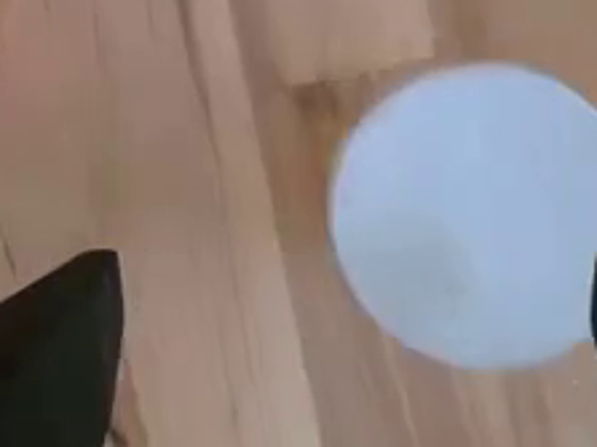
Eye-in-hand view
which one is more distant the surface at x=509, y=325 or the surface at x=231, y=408 The surface at x=231, y=408
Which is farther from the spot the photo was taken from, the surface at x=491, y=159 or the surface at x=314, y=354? The surface at x=314, y=354
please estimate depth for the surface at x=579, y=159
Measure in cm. About 12.3 cm
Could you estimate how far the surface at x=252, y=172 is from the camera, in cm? About 20.3 cm
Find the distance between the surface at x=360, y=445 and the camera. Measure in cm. About 20.8 cm
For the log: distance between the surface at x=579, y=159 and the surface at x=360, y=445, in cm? About 10.8 cm
